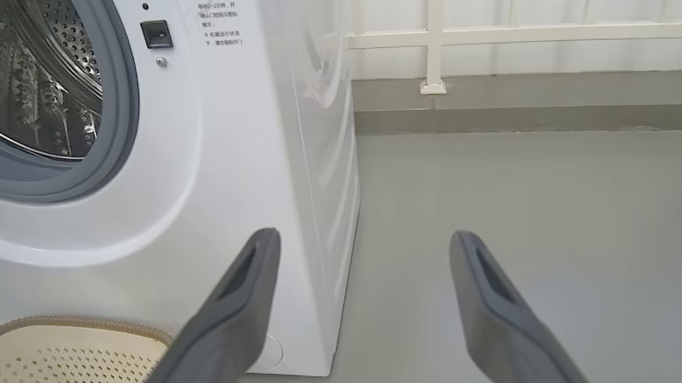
> Need depth of point column 646, row 198 from the camera.
around 0.789 m
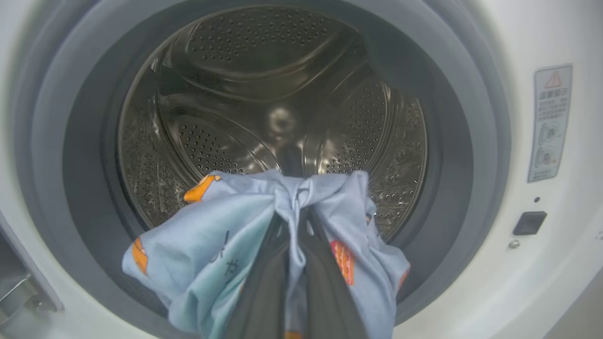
> Need depth of point column 387, row 20 from the camera.
around 0.106 m
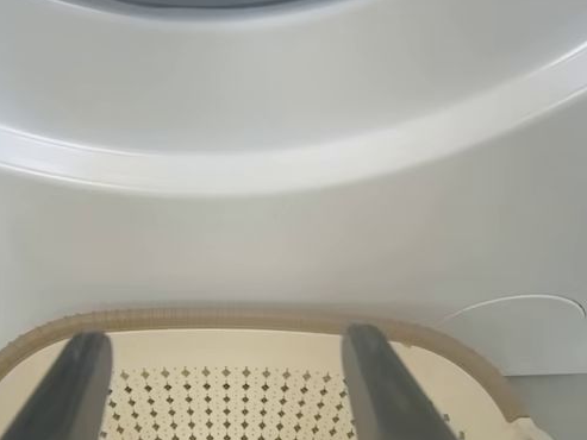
> Need depth of point column 56, row 333 from the camera.
around 0.301 m
